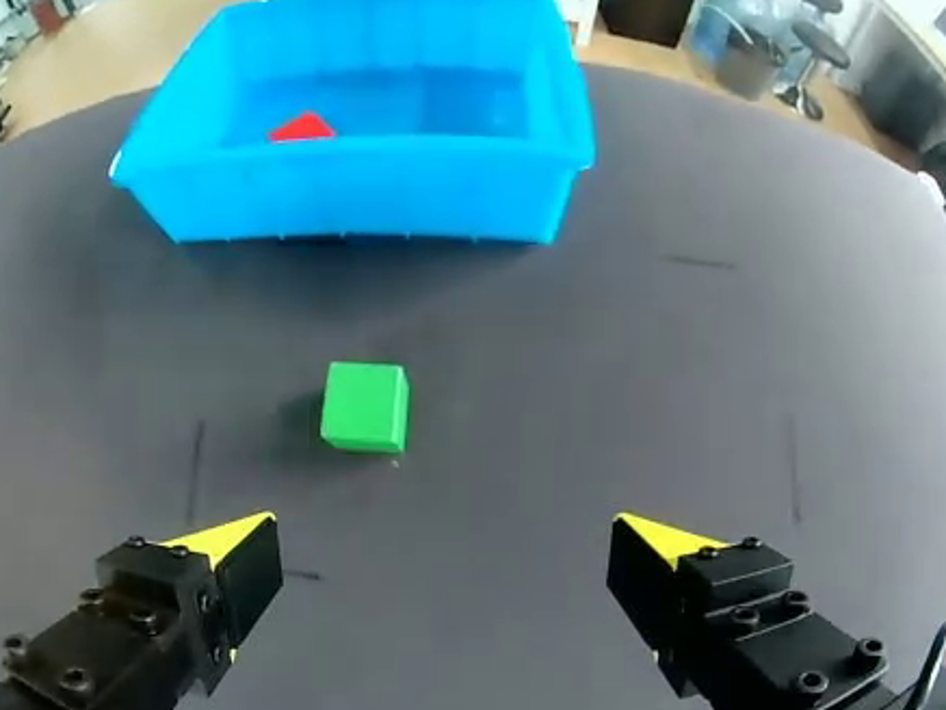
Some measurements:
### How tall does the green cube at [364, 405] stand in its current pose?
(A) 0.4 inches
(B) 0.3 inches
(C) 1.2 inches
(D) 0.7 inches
C

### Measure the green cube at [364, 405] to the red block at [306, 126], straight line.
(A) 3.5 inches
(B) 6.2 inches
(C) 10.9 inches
B

